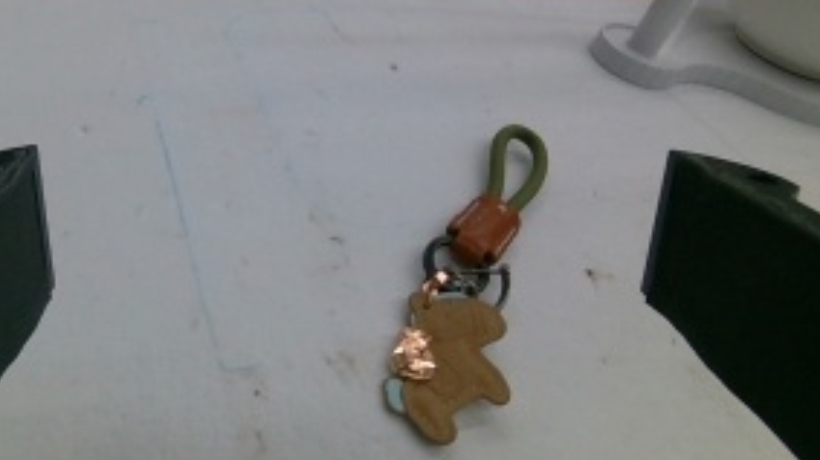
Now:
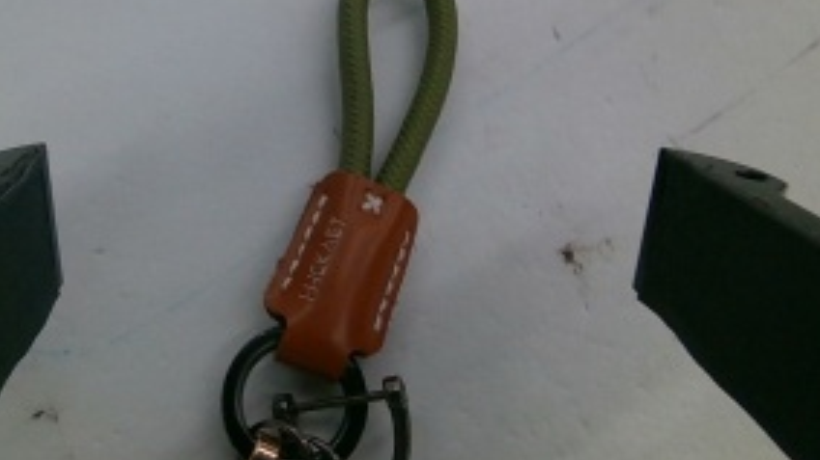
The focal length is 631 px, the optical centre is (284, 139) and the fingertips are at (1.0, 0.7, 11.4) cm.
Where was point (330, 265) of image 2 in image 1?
[481, 220]
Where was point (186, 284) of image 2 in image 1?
[406, 218]
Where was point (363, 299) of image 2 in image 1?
[494, 236]
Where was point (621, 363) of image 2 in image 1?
[613, 320]
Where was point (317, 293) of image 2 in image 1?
[475, 227]
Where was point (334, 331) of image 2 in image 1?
[481, 241]
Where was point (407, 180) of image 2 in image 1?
[516, 213]
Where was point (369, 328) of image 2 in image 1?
[495, 248]
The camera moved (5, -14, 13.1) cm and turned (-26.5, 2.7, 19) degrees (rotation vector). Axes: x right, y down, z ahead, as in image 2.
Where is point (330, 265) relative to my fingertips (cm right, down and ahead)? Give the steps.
Match in image 1: (481, 220)
Lens distortion: small
With the camera's turn undone = (481, 220) rotated by (26.5, -2.7, -19) degrees = (428, -144)
Disparity in y = -144 − 265 = -409 px
Pixels from centre = -144 − 139 = -283 px
Depth = (focal length × move down − pixels from centre × move ahead) / disparity = (631 × (-14) − (-283) × 13.1) / (-409) = (-8834 − (-3707.3)) / (-409) = -5126.7 / (-409) = 12.5 cm
Right of the camera = (x − centre x) × depth / focal length = (330 − 284) × 12.5 / 631 = 0.9 cm
Down from the camera = (y − centre y) × depth / focal length = (265 − 139) × 12.5 / 631 = 2.5 cm
From the fingertips = (right, down, depth) − fingertips = (0.9, 2.5, 12.5) − (1.0, 0.7, 11.4) = (-0.1, 1.8, 1.1) cm
Between the fingers? no
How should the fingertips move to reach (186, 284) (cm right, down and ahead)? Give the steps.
Match in image 1: (406, 218)
Lens distortion: small
With the camera's turn undone = (406, 218) rotated by (26.5, -2.7, -19) degrees = (352, -120)
Disparity in y = -120 − 284 = -404 px
Pixels from centre = -120 − 139 = -259 px
Depth = (focal length × move down − pixels from centre × move ahead) / disparity = (631 × (-14) − (-259) × 13.1) / (-404) = (-8834 − (-3392.9)) / (-404) = -5441.1 / (-404) = 13.5 cm
Right of the camera = (x − centre x) × depth / focal length = (186 − 284) × 13.5 / 631 = -2.1 cm
Down from the camera = (y − centre y) × depth / focal length = (284 − 139) × 13.5 / 631 = 3.1 cm
From the fingertips = (right, down, depth) − fingertips = (-2.1, 3.1, 13.5) − (1.0, 0.7, 11.4) = (-3.1, 2.4, 2.1) cm
Between the fingers? no
